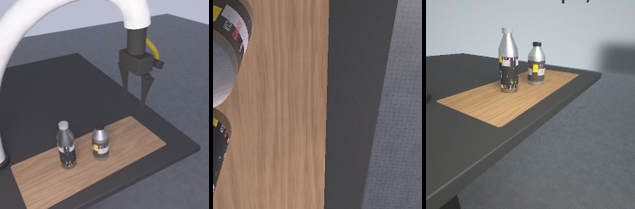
farther object (point 407,37 | point 302,37): Point 407,37
point 312,34 camera distance: 380 mm
point 337,26 depth (from camera): 376 mm
measured depth of point 337,83: 408 mm
